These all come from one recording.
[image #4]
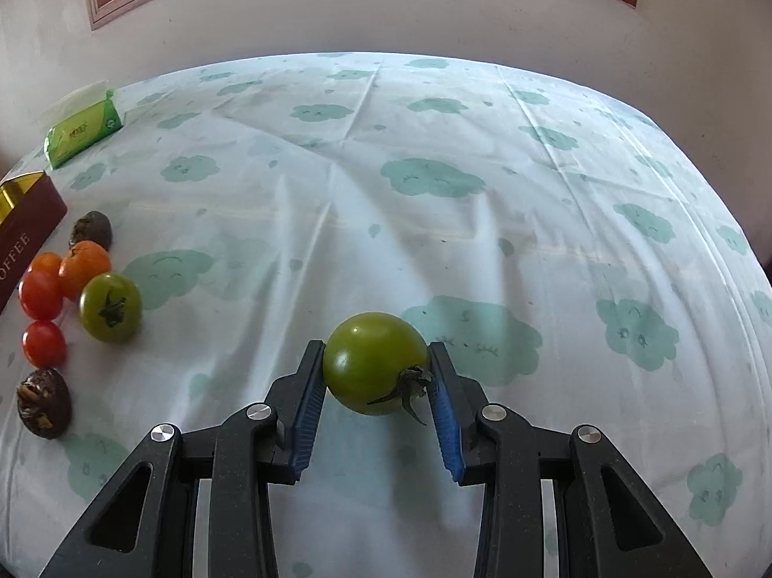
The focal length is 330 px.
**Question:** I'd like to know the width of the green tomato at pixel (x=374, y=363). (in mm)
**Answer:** 35 millimeters

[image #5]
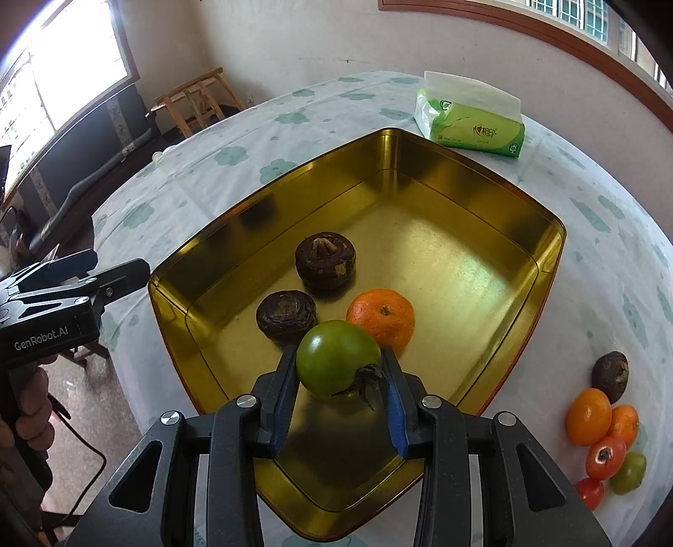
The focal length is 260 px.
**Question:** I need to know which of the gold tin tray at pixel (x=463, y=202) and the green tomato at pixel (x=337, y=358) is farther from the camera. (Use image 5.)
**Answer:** the gold tin tray

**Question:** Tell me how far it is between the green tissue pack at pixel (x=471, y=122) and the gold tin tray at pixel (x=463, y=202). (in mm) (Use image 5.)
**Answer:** 130 millimeters

